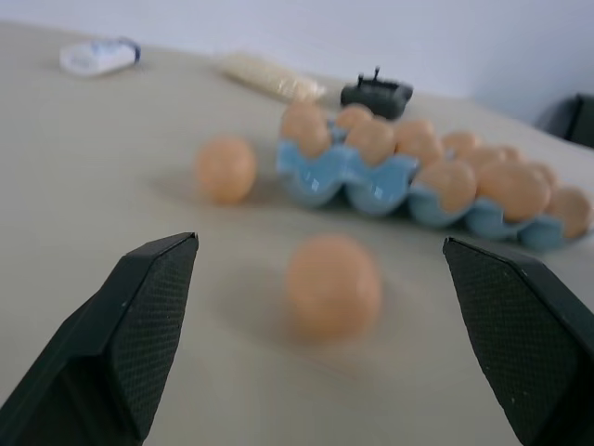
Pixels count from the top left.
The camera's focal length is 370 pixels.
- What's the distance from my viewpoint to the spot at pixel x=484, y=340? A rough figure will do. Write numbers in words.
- Eight centimetres
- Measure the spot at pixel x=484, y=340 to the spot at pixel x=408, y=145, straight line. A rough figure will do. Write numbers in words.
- Twenty-three centimetres
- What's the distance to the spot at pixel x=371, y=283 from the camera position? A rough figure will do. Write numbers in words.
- Fifteen centimetres
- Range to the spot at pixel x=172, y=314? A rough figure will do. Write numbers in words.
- Eight centimetres
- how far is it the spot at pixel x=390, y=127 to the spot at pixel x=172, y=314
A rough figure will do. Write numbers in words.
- Twenty-five centimetres
